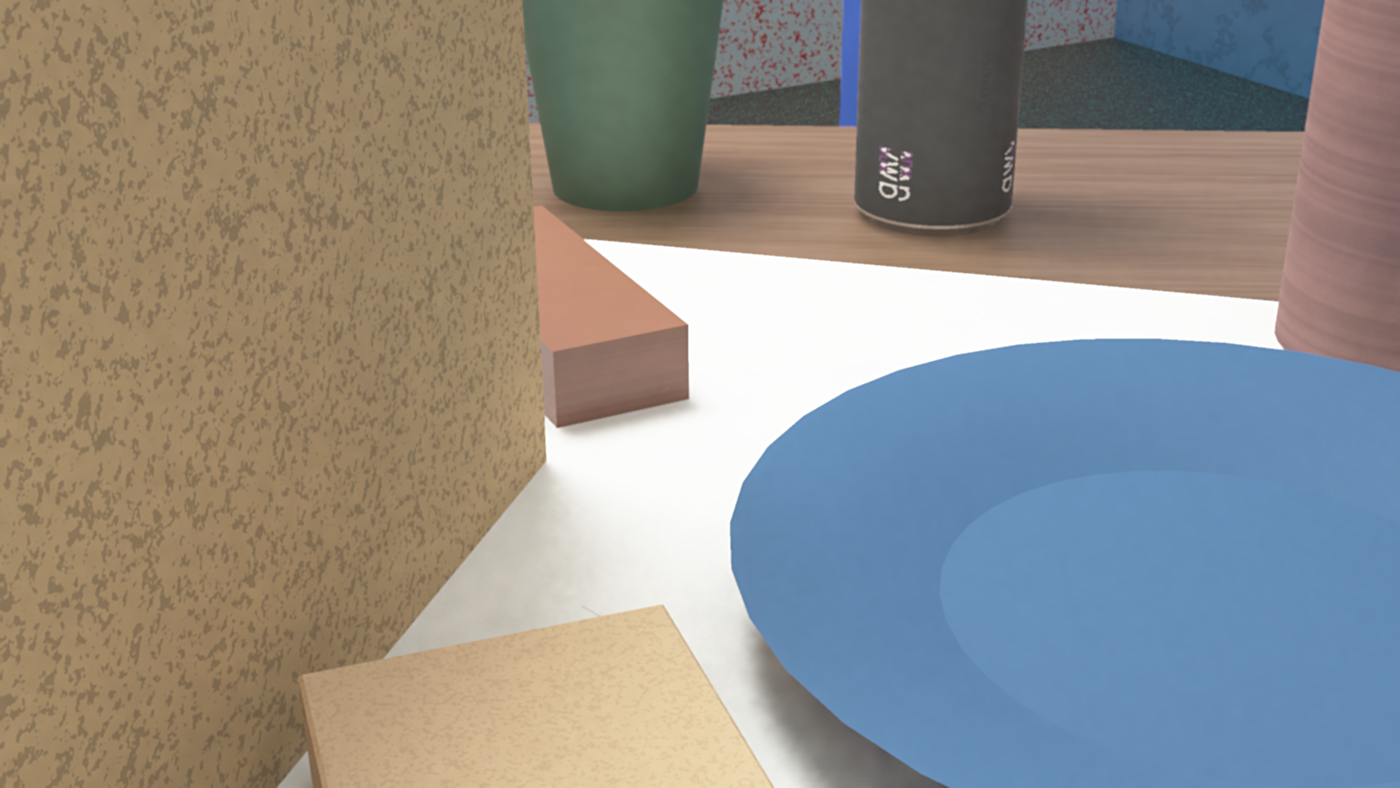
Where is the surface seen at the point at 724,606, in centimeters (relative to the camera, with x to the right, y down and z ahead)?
(0.5, 4.4, 34.3)

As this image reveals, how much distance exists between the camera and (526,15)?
0.549 meters

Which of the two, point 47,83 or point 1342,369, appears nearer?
point 47,83

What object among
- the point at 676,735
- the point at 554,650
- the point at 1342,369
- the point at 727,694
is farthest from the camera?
the point at 1342,369

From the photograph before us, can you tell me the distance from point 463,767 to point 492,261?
0.422 ft

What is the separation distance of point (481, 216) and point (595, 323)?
0.081 metres

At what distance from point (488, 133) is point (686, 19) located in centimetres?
21.0

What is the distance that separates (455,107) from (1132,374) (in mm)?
182

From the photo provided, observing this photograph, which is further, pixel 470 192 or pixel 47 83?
pixel 470 192

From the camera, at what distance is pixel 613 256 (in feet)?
1.726

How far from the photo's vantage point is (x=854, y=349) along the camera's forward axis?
460 mm

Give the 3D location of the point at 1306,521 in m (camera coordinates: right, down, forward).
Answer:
(0.133, 0.028, 0.365)

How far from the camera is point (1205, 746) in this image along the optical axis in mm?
294

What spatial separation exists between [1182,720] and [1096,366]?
0.420 feet

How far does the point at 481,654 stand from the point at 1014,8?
0.313 meters

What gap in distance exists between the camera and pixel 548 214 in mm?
499

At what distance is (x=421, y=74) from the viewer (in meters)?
0.313

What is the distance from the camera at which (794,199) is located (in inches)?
22.83

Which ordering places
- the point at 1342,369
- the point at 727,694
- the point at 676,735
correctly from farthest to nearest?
the point at 1342,369 > the point at 727,694 > the point at 676,735

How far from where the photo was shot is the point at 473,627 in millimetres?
337

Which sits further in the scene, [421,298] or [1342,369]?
[1342,369]

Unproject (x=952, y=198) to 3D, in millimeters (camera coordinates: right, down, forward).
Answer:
(82, -63, 536)

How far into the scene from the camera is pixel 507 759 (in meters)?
0.263
